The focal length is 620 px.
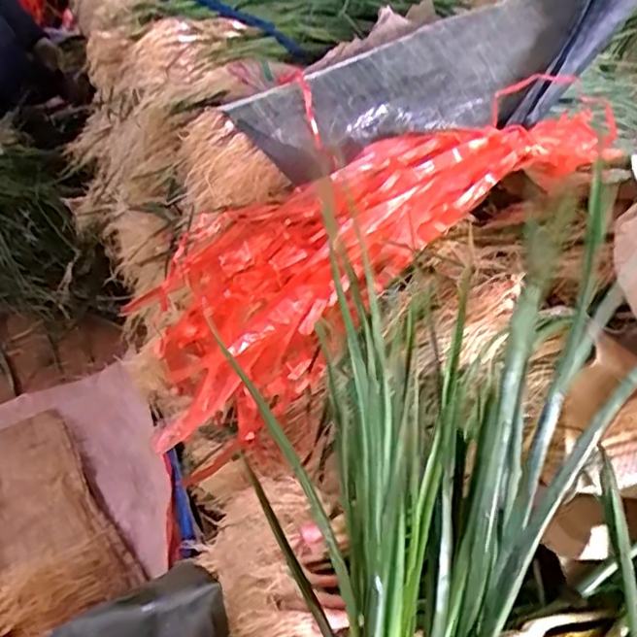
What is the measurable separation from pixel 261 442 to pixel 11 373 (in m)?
0.657

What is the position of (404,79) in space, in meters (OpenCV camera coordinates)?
(0.098, -0.274, 0.708)

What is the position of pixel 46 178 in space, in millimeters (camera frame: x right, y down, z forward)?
(-590, -304, 1339)

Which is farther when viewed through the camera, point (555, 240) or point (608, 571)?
point (555, 240)

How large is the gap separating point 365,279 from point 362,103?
0.846ft

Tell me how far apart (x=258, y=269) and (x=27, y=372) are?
70.8 cm

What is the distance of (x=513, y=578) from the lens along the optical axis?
284 millimetres

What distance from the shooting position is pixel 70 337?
1.195 m

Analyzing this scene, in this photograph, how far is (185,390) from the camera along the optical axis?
76.7 centimetres

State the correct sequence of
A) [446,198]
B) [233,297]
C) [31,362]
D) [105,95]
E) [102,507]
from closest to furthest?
[446,198] < [233,297] < [102,507] < [105,95] < [31,362]

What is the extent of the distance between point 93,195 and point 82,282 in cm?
22.7

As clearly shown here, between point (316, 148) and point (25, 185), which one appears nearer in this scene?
point (316, 148)

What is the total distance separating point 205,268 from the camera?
29.37 inches

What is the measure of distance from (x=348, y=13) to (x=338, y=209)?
1.832 feet

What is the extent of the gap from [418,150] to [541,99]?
0.692ft

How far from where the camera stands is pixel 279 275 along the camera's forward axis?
627 millimetres

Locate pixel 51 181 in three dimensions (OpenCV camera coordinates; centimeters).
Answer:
(-58.5, -30.2, 135.8)

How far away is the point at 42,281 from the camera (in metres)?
1.248

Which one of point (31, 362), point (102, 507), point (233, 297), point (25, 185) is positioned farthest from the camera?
point (25, 185)

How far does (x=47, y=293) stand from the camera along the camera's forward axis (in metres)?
1.244

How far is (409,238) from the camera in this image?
1.803 feet

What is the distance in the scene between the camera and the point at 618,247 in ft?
1.741

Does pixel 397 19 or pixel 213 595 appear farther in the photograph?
pixel 397 19
